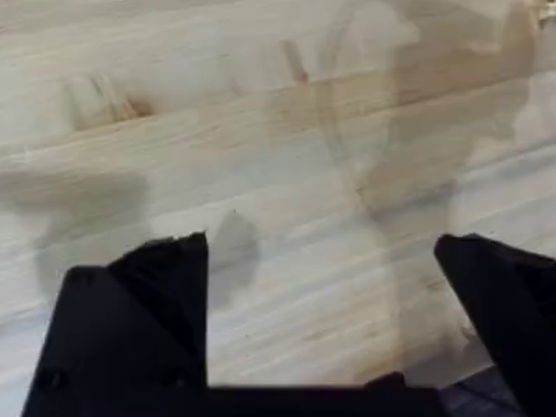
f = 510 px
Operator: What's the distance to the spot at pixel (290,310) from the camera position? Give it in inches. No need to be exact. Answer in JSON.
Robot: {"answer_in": 20}
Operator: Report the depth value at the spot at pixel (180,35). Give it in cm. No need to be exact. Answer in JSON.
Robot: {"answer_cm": 47}
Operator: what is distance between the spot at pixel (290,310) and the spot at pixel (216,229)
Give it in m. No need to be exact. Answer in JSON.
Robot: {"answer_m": 0.11}
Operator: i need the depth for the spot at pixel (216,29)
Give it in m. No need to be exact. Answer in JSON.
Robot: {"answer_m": 0.48}
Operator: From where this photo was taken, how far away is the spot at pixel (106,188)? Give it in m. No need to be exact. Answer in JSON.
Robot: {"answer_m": 0.44}
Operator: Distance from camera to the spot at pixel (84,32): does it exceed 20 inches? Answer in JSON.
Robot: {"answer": false}
